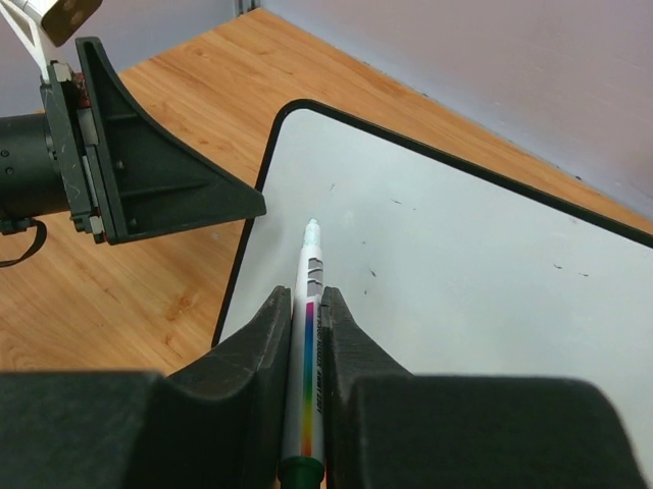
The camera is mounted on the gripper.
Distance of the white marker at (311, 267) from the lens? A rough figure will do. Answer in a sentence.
The white marker at (311, 267) has a depth from the camera of 0.16m.
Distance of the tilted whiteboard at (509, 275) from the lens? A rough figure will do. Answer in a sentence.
The tilted whiteboard at (509, 275) has a depth from the camera of 0.24m.
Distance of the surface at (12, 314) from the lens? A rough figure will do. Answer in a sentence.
The surface at (12, 314) has a depth from the camera of 0.37m.
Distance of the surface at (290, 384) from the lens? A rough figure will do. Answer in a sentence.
The surface at (290, 384) has a depth from the camera of 0.10m.
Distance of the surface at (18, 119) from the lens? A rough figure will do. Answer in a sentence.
The surface at (18, 119) has a depth from the camera of 0.23m.
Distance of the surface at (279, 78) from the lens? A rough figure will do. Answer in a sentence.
The surface at (279, 78) has a depth from the camera of 0.58m.
